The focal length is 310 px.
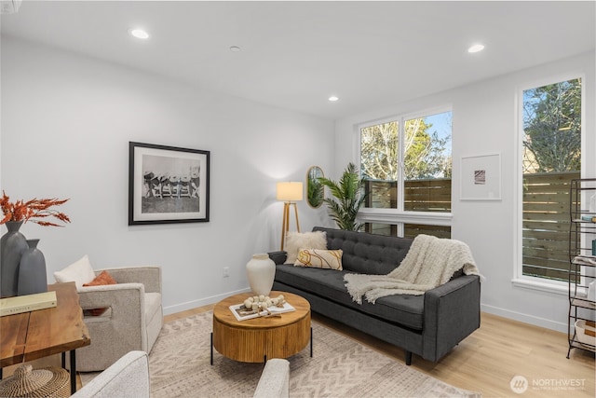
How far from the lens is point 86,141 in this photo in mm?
2885

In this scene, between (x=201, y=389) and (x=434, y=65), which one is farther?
(x=434, y=65)

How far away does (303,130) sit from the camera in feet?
15.5

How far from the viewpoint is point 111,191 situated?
3.03 meters

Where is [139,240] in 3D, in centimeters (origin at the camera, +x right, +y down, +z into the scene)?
(-164, 42, 321)

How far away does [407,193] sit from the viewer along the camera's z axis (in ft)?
14.3

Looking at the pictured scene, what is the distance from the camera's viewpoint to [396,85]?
359 cm

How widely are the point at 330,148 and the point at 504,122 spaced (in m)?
2.48

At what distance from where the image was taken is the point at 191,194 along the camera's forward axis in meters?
3.54

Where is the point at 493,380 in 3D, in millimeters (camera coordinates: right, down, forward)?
(1364, 1269, 2166)

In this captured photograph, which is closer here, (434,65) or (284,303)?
(284,303)

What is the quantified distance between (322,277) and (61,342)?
233 cm

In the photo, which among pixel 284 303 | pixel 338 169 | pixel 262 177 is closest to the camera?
pixel 284 303

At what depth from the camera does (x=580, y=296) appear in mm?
2693

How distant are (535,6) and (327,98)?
231cm

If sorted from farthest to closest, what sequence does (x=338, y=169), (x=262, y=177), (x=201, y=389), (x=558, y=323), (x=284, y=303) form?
(x=338, y=169)
(x=262, y=177)
(x=558, y=323)
(x=284, y=303)
(x=201, y=389)

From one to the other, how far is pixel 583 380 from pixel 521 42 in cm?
263

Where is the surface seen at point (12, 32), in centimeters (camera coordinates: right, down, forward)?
(-229, -134, 249)

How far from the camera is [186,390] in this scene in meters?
2.04

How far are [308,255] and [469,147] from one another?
224 cm

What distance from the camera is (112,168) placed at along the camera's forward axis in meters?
3.03

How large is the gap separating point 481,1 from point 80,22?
2.88m

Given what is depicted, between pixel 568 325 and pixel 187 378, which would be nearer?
pixel 187 378
